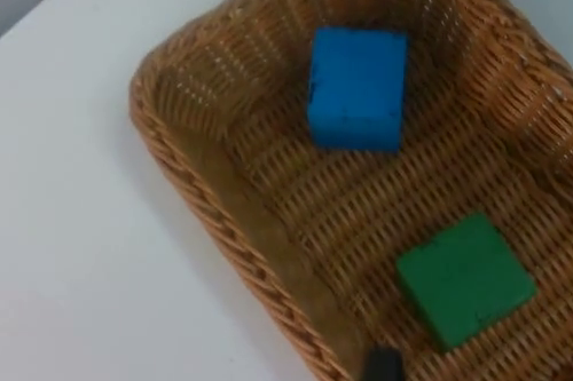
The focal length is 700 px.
Suppose the blue cube at pixel (x=356, y=70) is rotated so it points at the green cube at pixel (x=464, y=278). Does it then point right or left in the camera's view? right
A bar sliding in from the right side of the image would reach which one last, the green cube at pixel (x=464, y=278) or the blue cube at pixel (x=356, y=70)? the blue cube
If the photo were read like a map with north at the top, which of the green cube at pixel (x=464, y=278) or the blue cube at pixel (x=356, y=70) would be further north? the blue cube
